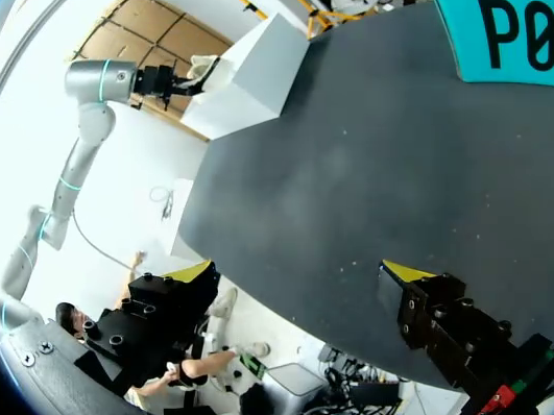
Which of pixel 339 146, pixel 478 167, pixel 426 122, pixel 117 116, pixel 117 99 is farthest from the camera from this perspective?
pixel 117 116

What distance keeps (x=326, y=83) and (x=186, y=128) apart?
1275 millimetres

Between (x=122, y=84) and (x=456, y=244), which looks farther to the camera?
(x=122, y=84)

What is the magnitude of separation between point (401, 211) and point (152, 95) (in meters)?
0.537

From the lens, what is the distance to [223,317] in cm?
156.5

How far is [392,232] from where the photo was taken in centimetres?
22.1

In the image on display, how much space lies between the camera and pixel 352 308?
0.744ft

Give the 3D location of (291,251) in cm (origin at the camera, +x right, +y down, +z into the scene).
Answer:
(2.1, 6.6, 32.3)

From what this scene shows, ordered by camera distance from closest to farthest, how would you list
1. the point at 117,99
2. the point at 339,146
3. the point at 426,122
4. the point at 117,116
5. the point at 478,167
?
the point at 478,167 < the point at 426,122 < the point at 339,146 < the point at 117,99 < the point at 117,116

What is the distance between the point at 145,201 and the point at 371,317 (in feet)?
5.107

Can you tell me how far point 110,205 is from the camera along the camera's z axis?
47.33 inches

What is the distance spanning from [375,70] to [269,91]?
0.238 meters

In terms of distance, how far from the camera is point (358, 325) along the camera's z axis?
0.213 meters

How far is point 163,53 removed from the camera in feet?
3.606

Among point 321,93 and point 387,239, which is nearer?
point 387,239

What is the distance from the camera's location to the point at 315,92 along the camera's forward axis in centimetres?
40.8

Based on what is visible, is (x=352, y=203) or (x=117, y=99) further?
(x=117, y=99)

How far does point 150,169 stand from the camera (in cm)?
134.7

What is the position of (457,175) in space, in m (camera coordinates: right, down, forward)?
(0.194, -0.030, 0.177)

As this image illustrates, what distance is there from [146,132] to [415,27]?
1.574 m

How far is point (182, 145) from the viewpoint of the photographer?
145.1 centimetres

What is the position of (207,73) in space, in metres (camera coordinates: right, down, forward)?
(-0.188, -0.336, 0.470)

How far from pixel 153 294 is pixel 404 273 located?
103 mm
